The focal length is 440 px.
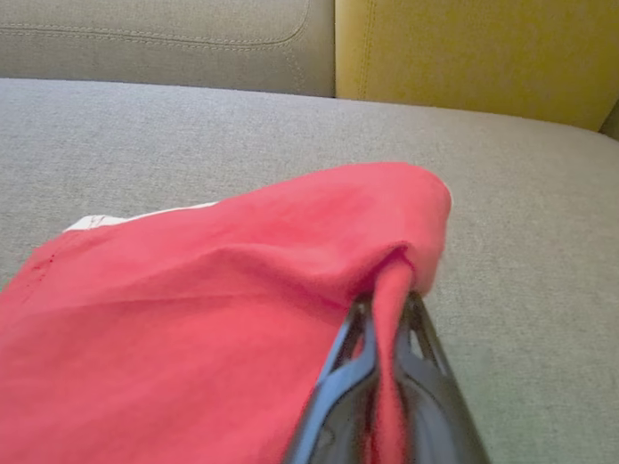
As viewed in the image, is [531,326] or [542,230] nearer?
[531,326]

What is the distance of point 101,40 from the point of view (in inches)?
19.08

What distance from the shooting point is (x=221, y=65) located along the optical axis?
488mm

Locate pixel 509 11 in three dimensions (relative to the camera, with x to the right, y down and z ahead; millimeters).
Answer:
(170, -189, 365)

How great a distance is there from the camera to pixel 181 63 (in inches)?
19.31

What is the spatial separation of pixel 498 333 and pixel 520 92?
0.296m

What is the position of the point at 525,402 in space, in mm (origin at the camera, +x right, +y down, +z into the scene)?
(99, 79, 185)

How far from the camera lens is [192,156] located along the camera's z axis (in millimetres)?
299

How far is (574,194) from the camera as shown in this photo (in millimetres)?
305

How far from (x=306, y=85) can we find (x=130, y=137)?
251 millimetres

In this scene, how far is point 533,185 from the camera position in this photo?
31.2cm

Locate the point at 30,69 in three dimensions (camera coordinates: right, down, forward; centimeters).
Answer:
(-27.4, -16.1, 49.0)

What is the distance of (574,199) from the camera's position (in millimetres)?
302

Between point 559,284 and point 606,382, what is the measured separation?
6.4 centimetres

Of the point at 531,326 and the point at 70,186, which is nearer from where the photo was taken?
the point at 531,326

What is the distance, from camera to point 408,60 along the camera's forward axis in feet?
1.374

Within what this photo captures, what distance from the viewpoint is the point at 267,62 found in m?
0.490

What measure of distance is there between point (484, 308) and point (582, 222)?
12.2 cm

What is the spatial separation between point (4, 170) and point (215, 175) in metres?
0.130

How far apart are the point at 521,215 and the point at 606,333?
0.323ft
